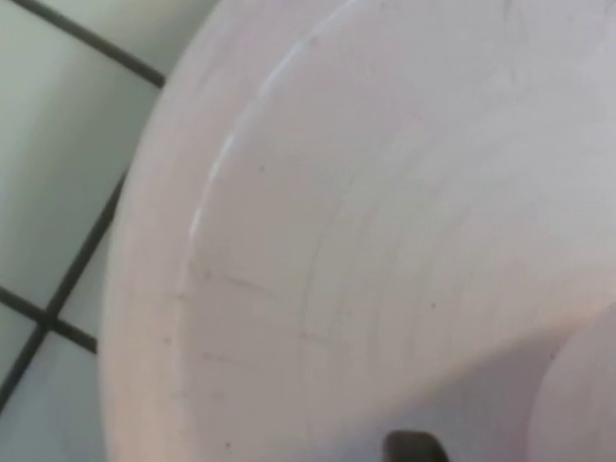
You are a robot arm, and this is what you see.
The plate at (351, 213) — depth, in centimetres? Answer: 17.9 centimetres
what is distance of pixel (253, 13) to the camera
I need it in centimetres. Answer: 17.9 centimetres
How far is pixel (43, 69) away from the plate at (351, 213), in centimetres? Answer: 7.9 centimetres
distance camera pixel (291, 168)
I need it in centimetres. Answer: 17.9 centimetres
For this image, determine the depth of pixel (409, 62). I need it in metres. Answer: 0.185 metres
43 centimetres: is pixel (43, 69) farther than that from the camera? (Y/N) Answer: N
